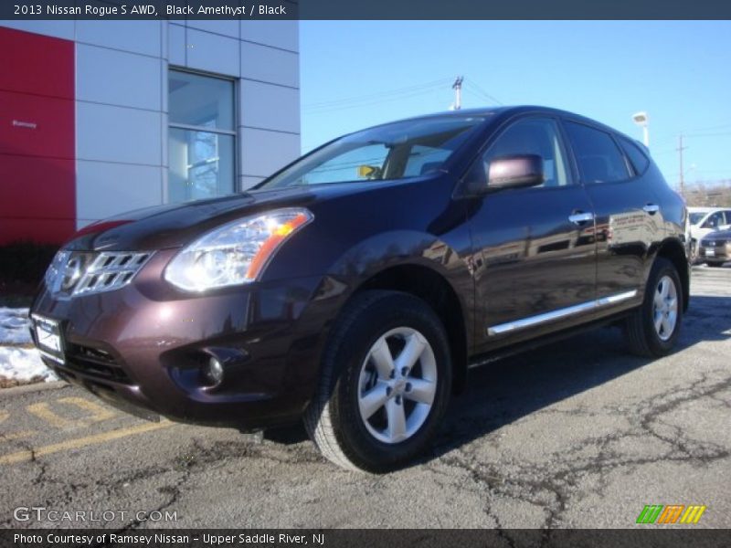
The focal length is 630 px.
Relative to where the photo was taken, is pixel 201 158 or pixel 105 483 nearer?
pixel 105 483

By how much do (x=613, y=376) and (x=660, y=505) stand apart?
6.45 feet

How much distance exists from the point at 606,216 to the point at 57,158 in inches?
318

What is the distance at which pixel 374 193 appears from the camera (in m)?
2.85

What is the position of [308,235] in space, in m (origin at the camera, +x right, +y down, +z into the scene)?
(-0.23, -0.15, 2.53)

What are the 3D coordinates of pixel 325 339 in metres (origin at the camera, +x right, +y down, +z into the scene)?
(-0.16, 0.26, 2.53)

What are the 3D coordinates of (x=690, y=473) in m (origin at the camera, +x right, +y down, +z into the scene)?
(1.44, 0.88, 2.80)

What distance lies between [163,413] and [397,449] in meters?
1.03

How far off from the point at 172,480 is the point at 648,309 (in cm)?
356

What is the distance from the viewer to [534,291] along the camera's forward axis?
346 centimetres

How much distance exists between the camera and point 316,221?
8.46 ft

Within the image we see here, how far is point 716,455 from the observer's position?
301 cm

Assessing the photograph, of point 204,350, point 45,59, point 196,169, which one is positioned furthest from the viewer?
point 196,169

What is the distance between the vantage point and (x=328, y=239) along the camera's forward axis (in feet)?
8.42

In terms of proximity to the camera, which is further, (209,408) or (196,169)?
(196,169)

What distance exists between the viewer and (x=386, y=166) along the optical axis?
11.8 ft

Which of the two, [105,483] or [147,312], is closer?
[147,312]

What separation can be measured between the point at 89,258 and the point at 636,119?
15.0m

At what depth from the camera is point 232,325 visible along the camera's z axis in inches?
91.6

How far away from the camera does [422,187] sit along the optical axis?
3020 millimetres

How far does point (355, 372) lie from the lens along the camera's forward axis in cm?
261

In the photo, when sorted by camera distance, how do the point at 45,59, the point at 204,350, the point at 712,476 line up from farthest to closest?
the point at 45,59 > the point at 712,476 > the point at 204,350

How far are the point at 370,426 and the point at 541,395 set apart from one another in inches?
65.4
